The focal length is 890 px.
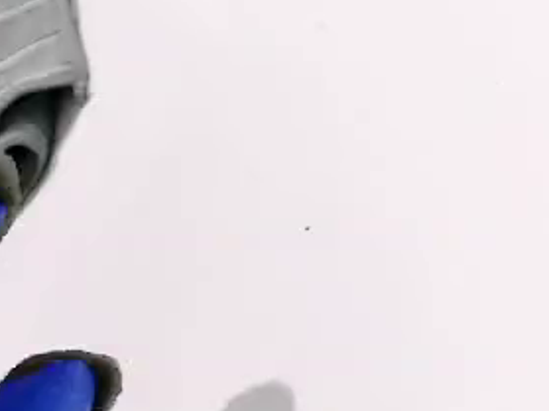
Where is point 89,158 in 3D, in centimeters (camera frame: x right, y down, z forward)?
(-5.5, -1.4, 26.3)

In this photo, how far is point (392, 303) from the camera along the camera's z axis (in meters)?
0.15

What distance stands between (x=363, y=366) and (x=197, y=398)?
44mm

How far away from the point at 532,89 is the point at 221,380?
3.03 inches

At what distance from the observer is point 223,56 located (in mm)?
220

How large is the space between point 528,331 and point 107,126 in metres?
0.16

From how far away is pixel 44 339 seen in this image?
24.2 centimetres

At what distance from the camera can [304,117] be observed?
0.609 feet

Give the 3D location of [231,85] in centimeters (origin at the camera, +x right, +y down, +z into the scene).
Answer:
(-1.0, -2.8, 21.3)

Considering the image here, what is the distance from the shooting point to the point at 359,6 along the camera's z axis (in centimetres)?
18.5

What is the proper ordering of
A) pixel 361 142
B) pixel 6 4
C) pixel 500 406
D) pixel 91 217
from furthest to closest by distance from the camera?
pixel 6 4, pixel 91 217, pixel 361 142, pixel 500 406

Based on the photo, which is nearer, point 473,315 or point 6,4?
point 473,315

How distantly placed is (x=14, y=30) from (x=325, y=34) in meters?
0.16

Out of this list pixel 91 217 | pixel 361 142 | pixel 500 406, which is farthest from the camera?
pixel 91 217

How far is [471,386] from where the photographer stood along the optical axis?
0.13m

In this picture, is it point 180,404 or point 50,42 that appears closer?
point 180,404

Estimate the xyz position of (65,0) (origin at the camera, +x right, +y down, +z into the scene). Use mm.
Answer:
(-73, -72, 313)

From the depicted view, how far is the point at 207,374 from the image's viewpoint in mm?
177

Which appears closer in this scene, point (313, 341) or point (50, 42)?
point (313, 341)

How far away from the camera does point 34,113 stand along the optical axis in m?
0.29

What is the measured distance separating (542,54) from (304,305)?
0.06m

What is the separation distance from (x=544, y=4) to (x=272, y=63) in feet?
0.22

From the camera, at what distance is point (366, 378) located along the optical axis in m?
0.15
